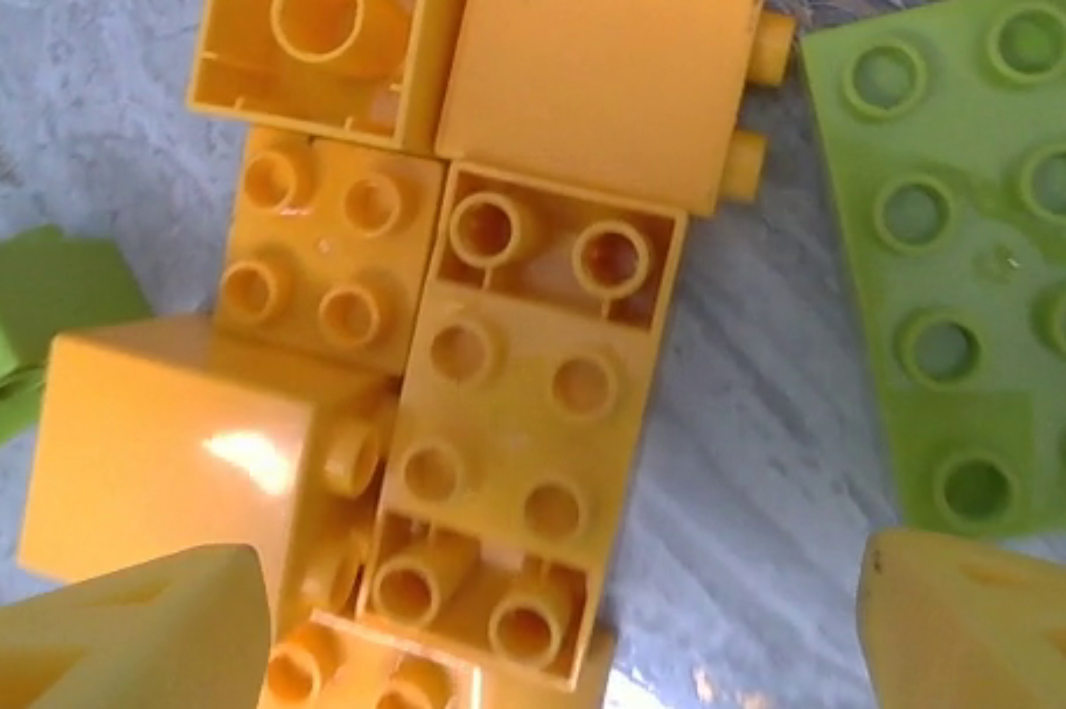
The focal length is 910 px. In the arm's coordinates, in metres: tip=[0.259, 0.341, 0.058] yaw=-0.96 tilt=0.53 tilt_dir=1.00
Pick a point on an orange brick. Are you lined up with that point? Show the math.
Orange brick: at (607, 64)
Spot straight below the gripper: (599, 520)
Offset right in the picture ~ 0.003 m
Offset up in the picture ~ 0.058 m
Picture right, in the arm's axes = (cos(yaw), sin(yaw)) = (cos(-0.96), sin(-0.96)) = (0.574, -0.819)
Picture up, in the arm's axes = (-sin(yaw), cos(yaw)) = (0.819, 0.574)
Move = offset right * picture right + offset up * picture up = 0.003 * (0.574, -0.819) + 0.058 * (0.819, 0.574) = (0.049, 0.031) m
New position = tip + move = (0.259, 0.341) + (0.049, 0.031) = (0.308, 0.372) m
Length of the move = sqrt(0.049**2 + 0.031**2) = 0.058 m
Lined up (within 0.02 m)? 0.058 >= 0.02, so no
